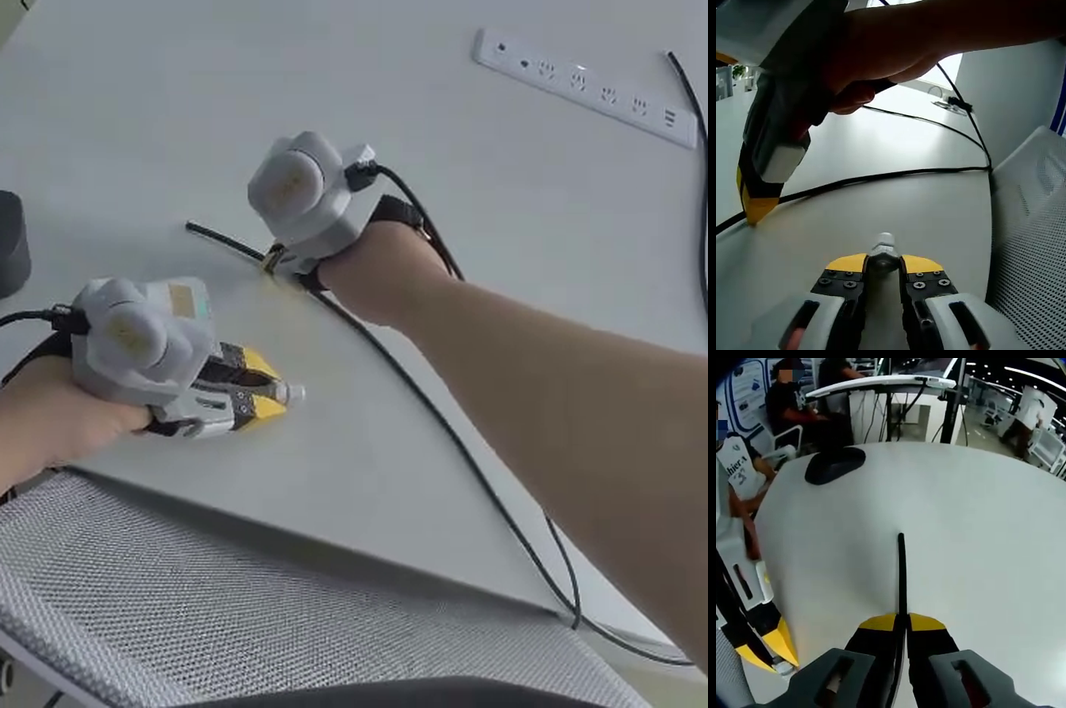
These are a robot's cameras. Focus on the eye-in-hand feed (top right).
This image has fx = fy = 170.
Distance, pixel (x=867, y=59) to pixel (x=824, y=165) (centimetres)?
16.5
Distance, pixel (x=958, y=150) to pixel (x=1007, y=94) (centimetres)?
224.2
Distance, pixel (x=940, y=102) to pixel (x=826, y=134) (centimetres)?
120.2
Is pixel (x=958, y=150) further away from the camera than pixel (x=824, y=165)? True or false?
true
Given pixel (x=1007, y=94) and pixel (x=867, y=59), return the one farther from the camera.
pixel (x=1007, y=94)
